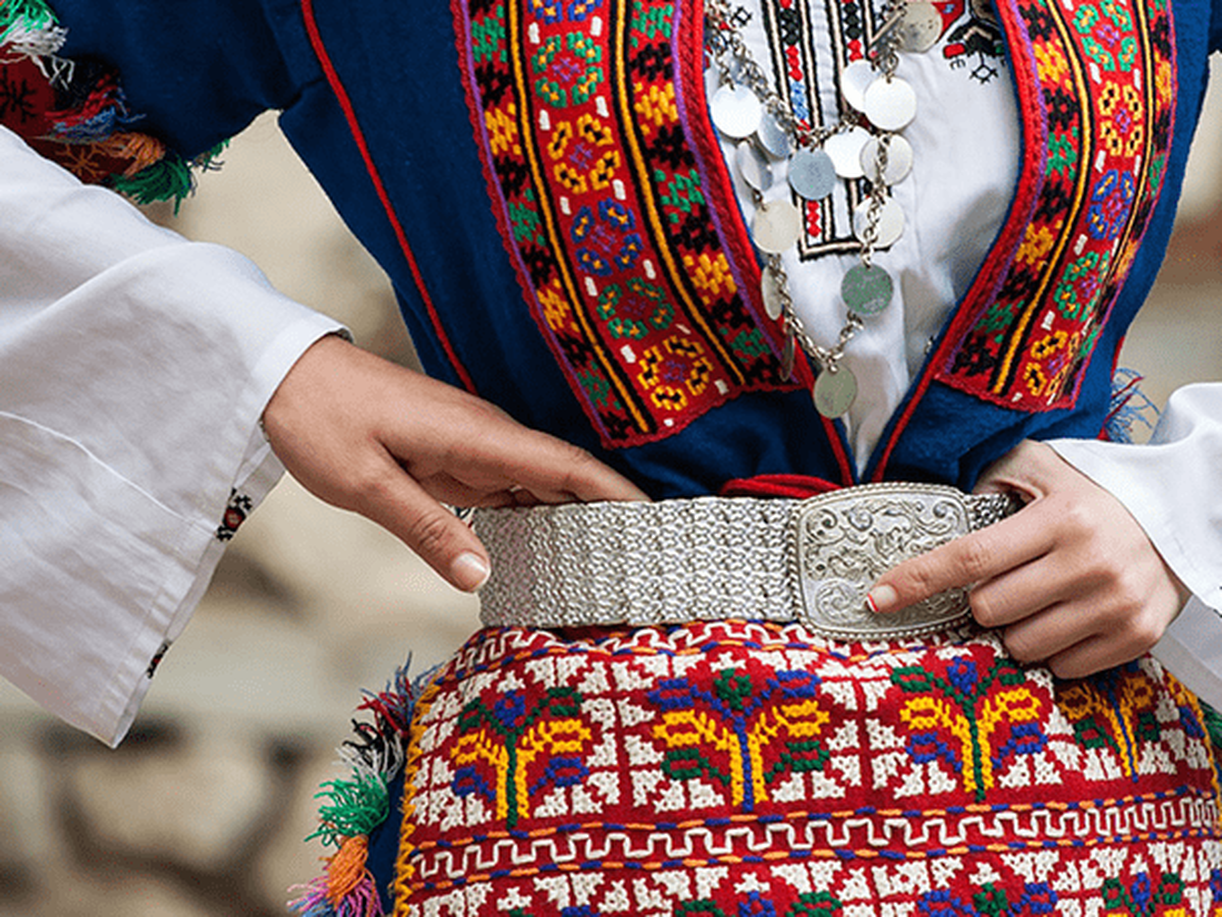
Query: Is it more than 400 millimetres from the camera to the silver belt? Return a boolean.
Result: True
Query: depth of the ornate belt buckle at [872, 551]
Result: It's about 891 millimetres away.
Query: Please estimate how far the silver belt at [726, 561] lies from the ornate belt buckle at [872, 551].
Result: The distance is about 67 millimetres.
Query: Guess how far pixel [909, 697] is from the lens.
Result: The camera is 872 millimetres from pixel [909, 697].
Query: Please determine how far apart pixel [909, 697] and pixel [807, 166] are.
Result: That's roughly 240 millimetres.
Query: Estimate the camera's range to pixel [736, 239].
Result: Somewhere near 873 millimetres.
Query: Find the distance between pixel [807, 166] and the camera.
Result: Approximately 883 millimetres.
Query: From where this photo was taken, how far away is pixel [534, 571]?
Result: Depth: 920 millimetres.
